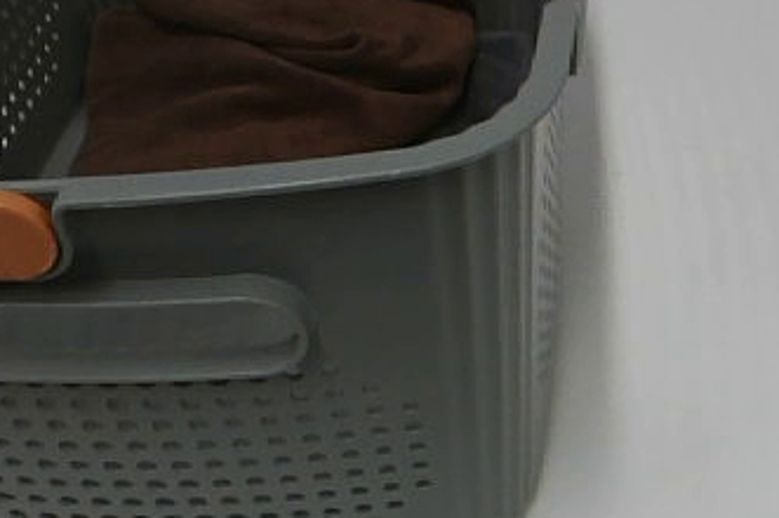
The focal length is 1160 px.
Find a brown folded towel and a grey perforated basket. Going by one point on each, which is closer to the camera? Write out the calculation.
Brown folded towel: pixel (269, 43), depth ≈ 48.9 cm
Grey perforated basket: pixel (269, 361), depth ≈ 28.9 cm
Compare the depths: 28.9 < 48.9
Closer to the camera: grey perforated basket
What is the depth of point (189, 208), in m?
0.248
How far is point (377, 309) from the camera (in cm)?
27.7
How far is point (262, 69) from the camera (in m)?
0.483
